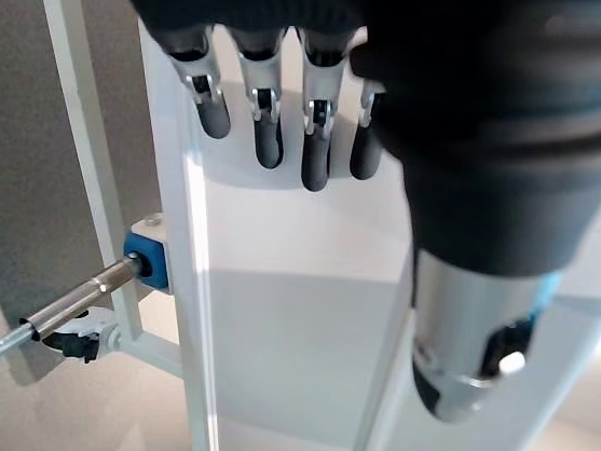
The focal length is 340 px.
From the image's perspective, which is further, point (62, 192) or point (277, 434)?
point (62, 192)

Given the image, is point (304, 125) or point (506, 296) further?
point (304, 125)

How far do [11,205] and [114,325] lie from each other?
223 mm

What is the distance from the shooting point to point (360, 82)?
14.1 centimetres

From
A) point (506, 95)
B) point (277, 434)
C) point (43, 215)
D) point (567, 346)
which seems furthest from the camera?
point (43, 215)

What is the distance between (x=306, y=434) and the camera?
0.704ft

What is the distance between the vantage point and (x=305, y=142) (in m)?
0.146

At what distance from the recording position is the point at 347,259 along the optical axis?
15.7 centimetres

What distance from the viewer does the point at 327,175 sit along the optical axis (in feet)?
0.494

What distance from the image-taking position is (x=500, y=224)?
0.053 metres

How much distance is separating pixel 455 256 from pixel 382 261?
0.303 feet

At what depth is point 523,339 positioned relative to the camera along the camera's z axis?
0.214 feet

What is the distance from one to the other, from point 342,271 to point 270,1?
0.385ft

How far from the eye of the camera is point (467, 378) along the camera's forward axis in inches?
2.76

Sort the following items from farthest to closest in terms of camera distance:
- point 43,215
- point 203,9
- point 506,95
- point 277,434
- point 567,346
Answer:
point 43,215, point 277,434, point 567,346, point 203,9, point 506,95

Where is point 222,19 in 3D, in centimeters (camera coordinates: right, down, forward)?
(-1.6, -4.2, 7.4)

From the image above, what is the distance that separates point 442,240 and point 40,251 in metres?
0.632

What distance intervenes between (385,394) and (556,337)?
0.086 meters

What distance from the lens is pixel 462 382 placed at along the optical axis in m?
0.071

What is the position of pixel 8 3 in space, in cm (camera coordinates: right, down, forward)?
(-36.6, -27.7, 44.5)

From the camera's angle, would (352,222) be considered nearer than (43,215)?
Yes

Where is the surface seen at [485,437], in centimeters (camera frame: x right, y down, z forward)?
(9.3, 10.7, 16.3)

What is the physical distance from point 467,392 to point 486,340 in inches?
0.64
